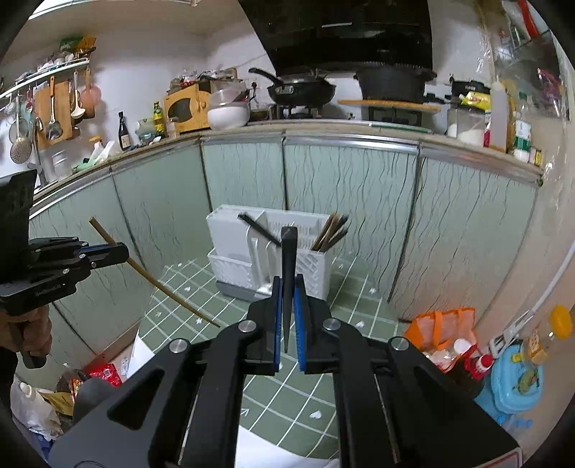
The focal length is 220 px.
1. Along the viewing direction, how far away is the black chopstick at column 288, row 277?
105 millimetres
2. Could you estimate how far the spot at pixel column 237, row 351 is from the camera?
66 millimetres
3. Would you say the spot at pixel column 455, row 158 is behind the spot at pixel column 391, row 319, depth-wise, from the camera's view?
Yes
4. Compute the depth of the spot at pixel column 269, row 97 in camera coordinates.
1170 millimetres
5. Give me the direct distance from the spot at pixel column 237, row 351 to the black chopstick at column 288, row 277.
47 millimetres
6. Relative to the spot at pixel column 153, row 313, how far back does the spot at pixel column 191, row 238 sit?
601 millimetres
